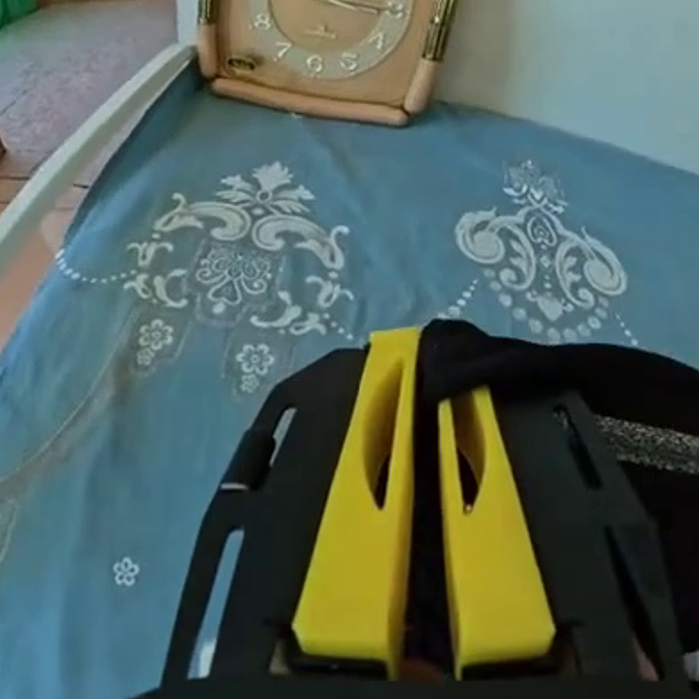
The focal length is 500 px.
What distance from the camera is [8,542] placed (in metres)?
0.369

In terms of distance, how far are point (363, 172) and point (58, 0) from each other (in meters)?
3.357

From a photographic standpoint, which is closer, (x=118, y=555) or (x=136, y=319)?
(x=118, y=555)

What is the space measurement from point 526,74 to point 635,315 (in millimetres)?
440

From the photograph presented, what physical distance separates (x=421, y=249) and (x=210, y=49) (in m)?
0.462

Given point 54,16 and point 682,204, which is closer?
point 682,204

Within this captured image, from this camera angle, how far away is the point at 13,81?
1.895 metres

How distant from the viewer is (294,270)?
555 millimetres

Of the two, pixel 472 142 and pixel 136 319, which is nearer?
pixel 136 319

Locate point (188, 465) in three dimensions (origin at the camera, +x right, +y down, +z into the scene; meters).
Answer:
(-0.143, 0.100, 0.427)

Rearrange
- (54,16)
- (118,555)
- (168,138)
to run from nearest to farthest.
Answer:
(118,555) < (168,138) < (54,16)

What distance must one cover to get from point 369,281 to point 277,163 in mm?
234

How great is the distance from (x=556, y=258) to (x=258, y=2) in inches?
22.43

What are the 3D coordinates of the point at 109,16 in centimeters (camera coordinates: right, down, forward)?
(-137.9, -179.6, 227.5)

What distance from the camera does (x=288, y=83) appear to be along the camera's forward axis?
0.716 metres

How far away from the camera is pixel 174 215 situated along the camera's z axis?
0.589 meters

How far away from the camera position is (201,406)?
45.8 cm

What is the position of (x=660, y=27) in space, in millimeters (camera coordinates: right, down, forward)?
(458, -501, 577)

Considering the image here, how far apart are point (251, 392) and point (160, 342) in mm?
111

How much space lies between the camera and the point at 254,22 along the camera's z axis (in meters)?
0.665

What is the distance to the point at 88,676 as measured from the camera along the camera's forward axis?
0.318 metres

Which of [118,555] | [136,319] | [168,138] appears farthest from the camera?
[168,138]

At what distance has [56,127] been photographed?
5.382 feet
